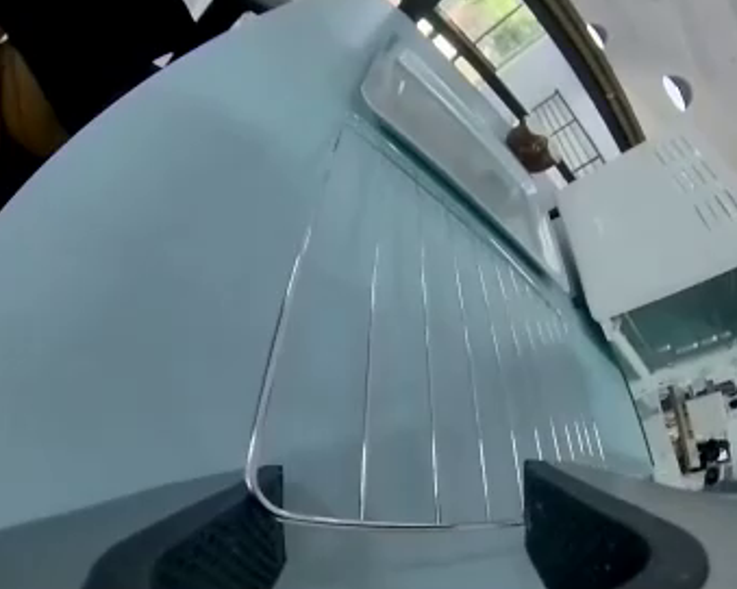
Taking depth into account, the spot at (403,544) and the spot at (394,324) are 4.0 inches apart.
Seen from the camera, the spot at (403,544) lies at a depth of 4.4 inches.
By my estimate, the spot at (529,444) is 7.9 inches from the camera.
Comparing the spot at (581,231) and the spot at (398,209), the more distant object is the spot at (581,231).
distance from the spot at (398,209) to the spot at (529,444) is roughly 7.4 inches
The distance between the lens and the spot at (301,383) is 4.9 inches.
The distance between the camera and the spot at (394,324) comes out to 6.7 inches.
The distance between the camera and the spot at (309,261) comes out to 6.0 inches.
